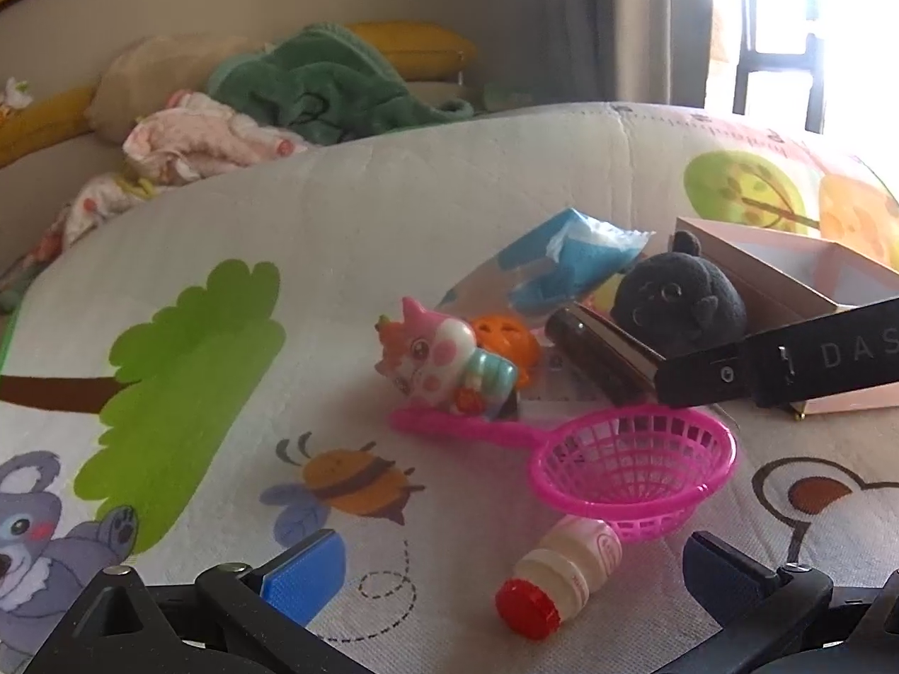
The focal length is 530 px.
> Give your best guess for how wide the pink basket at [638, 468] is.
approx. 7.3 cm
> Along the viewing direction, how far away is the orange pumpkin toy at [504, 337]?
approx. 27.8 cm
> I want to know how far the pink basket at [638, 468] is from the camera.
approx. 22.1 cm
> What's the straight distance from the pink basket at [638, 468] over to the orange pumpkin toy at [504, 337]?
approx. 10.3 cm
